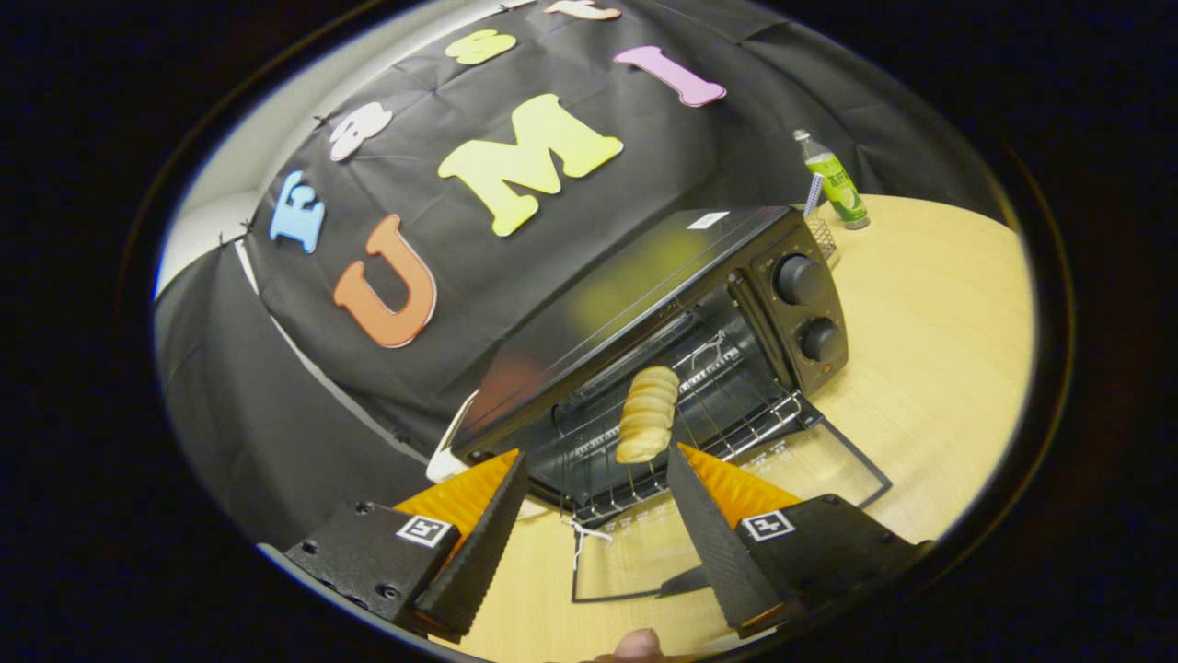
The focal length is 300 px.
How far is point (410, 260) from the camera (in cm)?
61.2
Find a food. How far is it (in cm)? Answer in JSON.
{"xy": [648, 415], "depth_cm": 23.4}
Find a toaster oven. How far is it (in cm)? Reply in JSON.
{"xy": [664, 305], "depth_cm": 16.9}
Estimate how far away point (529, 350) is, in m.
0.29
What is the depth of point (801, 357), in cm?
19.1
